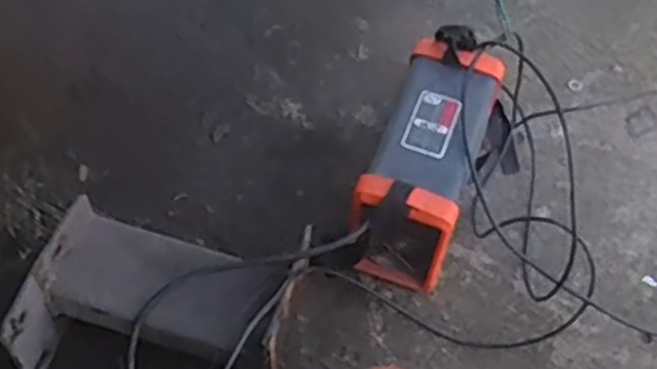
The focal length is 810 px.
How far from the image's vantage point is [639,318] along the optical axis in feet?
2.927

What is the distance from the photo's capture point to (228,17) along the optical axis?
3.708 ft

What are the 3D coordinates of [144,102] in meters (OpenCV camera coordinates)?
(-0.236, -0.105, 1.050)

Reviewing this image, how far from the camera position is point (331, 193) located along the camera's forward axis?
97.0 centimetres

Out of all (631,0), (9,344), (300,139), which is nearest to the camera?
(9,344)

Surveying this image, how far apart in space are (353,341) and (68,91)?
0.500 meters

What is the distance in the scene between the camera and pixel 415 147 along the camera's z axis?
32.54 inches

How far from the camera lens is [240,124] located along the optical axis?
3.400ft

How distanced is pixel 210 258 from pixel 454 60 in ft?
1.097

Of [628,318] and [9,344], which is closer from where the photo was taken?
[9,344]

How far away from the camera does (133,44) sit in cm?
110.0

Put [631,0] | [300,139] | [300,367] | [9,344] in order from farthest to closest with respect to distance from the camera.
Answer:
[631,0] → [300,139] → [300,367] → [9,344]

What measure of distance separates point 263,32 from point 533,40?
1.229ft

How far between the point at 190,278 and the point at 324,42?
451 mm

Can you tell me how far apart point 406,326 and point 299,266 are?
165 millimetres

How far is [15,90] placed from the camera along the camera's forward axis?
106.2cm

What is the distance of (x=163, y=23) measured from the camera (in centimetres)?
112.7

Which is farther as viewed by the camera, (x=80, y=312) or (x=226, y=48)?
(x=226, y=48)

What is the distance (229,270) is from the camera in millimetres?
800

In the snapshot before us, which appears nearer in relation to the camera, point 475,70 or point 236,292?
point 236,292

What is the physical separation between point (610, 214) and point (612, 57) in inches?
9.91

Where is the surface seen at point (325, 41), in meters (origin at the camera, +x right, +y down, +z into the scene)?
(-0.004, -0.196, 1.116)

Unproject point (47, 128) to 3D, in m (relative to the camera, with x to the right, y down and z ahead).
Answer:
(-0.352, -0.069, 1.028)
